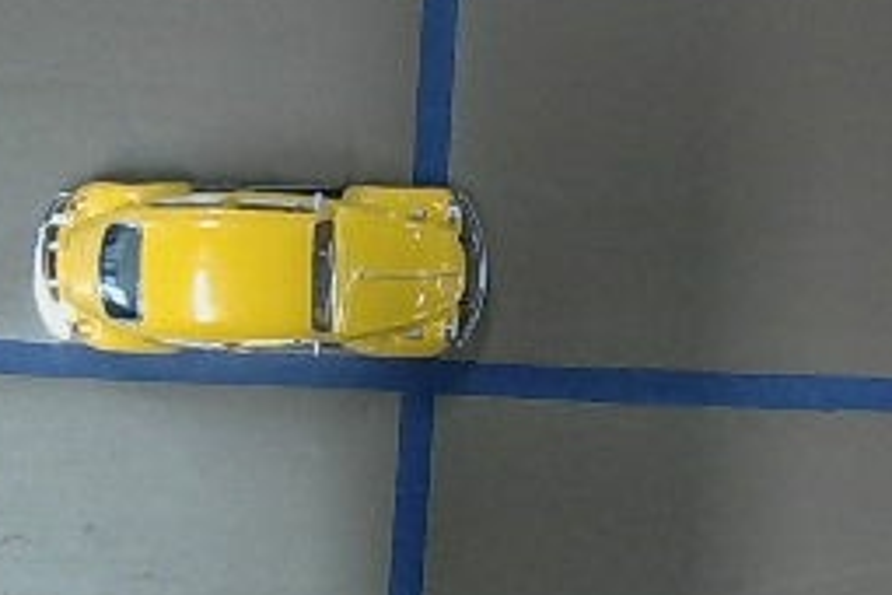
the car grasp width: 4 cm
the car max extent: 13 cm
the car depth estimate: 43 cm
